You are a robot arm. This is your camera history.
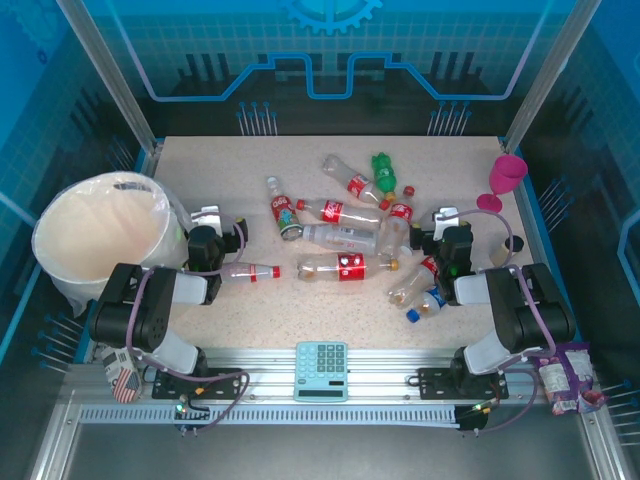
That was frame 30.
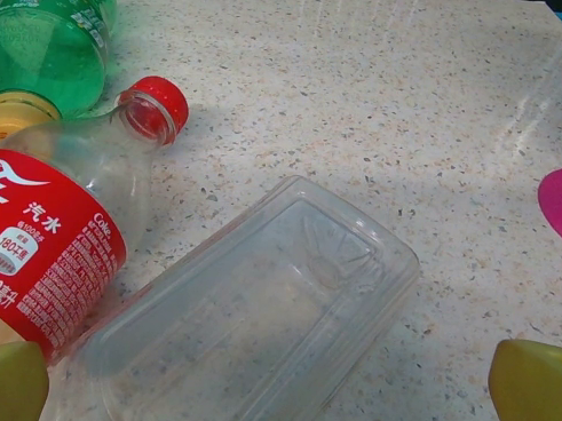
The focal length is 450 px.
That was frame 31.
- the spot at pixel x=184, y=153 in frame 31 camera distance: 237 mm
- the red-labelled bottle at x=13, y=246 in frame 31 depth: 122 mm
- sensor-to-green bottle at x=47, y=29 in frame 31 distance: 204 mm
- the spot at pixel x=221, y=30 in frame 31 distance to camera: 328 mm
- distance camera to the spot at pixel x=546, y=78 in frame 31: 334 mm
